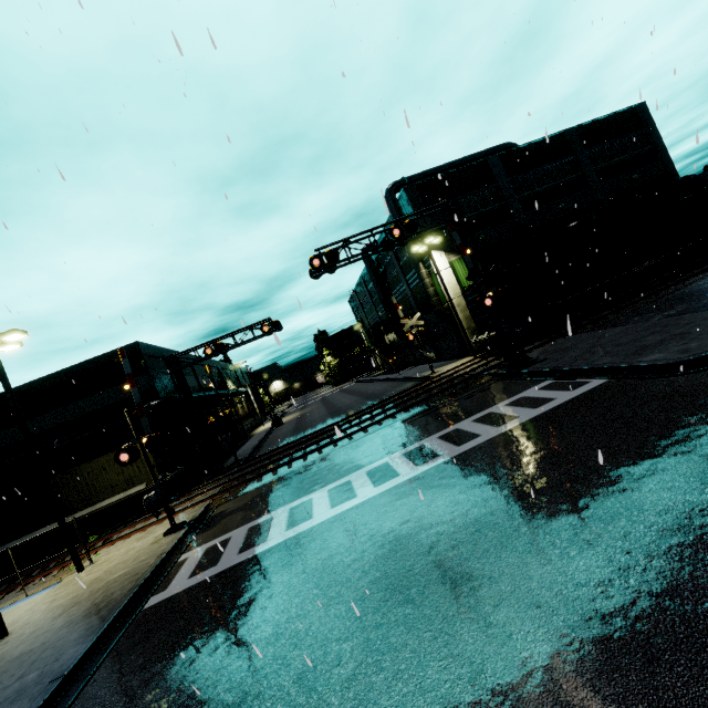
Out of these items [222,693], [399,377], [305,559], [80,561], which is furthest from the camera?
[399,377]

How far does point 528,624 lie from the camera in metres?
4.11

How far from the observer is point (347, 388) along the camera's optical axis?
60.6m

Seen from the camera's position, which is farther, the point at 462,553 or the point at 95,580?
the point at 95,580

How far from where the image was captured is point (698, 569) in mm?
3910

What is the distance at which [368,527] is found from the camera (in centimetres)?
812

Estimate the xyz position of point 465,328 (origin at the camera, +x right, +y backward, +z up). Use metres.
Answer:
(8.97, -28.56, 2.10)

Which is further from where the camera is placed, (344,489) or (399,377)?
(399,377)

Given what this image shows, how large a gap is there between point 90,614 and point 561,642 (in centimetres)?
1128

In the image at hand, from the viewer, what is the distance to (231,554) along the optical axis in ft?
32.6

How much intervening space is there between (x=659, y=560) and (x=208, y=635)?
7321 millimetres

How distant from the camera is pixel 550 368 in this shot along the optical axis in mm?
14172

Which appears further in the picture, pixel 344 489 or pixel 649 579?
pixel 344 489

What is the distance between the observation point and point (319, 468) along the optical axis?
1532 cm

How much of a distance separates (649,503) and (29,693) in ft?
37.4

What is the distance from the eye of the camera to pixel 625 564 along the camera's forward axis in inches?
171

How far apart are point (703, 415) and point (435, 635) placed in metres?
6.64

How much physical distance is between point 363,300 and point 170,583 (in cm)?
5155

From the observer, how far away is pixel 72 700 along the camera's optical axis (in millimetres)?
6277

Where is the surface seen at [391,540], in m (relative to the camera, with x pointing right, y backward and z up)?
(0.75, -7.16, -3.77)

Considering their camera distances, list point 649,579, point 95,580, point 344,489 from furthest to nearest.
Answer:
point 95,580 → point 344,489 → point 649,579

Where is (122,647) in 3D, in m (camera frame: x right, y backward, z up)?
(-4.89, -7.46, -6.19)

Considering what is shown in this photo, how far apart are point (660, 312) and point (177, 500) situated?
90.7 ft
